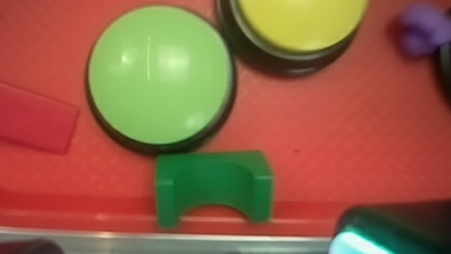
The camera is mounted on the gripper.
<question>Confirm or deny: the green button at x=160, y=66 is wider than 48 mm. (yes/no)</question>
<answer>yes</answer>
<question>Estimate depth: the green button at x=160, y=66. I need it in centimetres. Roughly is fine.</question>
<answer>17 cm</answer>
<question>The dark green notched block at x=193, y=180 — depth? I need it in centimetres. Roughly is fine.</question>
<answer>19 cm</answer>
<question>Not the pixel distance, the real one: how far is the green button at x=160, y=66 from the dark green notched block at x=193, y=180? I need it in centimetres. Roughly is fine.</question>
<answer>6 cm</answer>
